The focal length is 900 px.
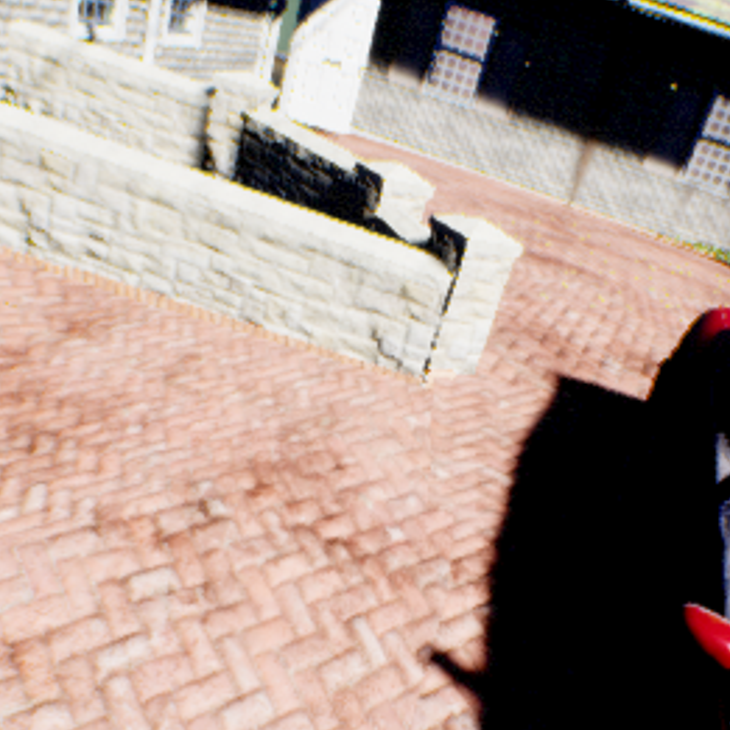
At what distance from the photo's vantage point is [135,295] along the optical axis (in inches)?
249

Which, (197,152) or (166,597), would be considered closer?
(166,597)

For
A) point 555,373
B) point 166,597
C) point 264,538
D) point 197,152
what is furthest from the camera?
point 197,152

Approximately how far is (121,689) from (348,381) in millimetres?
2794

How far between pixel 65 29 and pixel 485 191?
26.3ft

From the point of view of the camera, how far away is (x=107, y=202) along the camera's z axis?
620cm

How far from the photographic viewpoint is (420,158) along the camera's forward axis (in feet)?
58.8

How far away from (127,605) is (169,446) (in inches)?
45.9

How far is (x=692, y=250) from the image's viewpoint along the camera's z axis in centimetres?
1582

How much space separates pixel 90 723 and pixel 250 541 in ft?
4.03

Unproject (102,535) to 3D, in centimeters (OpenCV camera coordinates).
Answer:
(-118, 79, 404)

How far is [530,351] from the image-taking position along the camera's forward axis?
7.00 m

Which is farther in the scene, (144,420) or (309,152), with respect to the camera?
(309,152)

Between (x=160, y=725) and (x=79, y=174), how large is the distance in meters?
3.98

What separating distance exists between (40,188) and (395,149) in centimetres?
1238

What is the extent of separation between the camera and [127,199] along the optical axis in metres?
6.16

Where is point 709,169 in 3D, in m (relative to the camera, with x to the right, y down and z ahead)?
(7.70, -4.20, 20.48)

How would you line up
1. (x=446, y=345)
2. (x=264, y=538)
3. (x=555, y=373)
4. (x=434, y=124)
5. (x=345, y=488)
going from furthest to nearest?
(x=434, y=124), (x=555, y=373), (x=446, y=345), (x=345, y=488), (x=264, y=538)

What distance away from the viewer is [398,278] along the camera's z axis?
5.82 m

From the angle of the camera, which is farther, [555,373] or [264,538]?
[555,373]

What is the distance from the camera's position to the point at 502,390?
6.07m

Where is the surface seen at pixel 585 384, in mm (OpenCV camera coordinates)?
(1654, 181, 6630)

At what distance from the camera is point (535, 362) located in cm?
678
